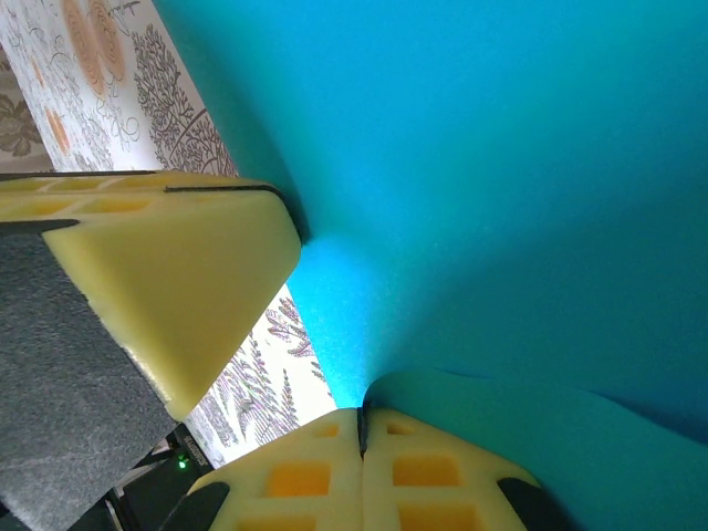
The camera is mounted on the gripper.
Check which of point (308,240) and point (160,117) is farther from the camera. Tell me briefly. Between point (308,240) and point (160,117), the greater distance from the camera belongs to point (160,117).
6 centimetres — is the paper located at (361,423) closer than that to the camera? no
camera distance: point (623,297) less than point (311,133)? yes
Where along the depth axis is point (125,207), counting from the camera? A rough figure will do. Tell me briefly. In camera coordinates, point (125,207) has a depth of 7 centimetres.
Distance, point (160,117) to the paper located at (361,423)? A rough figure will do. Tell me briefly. Measured in 3D, the distance from point (160,117) to the paper located at (361,423) is 11 centimetres.
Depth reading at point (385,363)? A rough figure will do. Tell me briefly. Seen from the camera, point (385,363) lies at a depth of 9 centimetres.
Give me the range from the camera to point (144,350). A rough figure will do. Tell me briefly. Point (144,350) has a depth from the camera of 6 centimetres.
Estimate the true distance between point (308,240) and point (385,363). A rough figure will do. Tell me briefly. Straight-line distance, point (308,240) to point (385,363): 3 centimetres.
